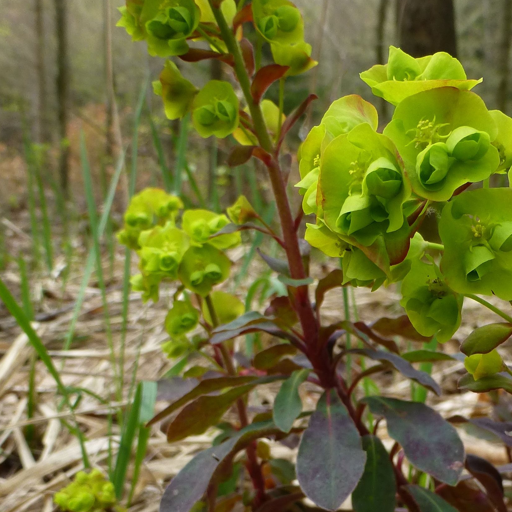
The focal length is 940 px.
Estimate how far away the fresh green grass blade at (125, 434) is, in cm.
58.0
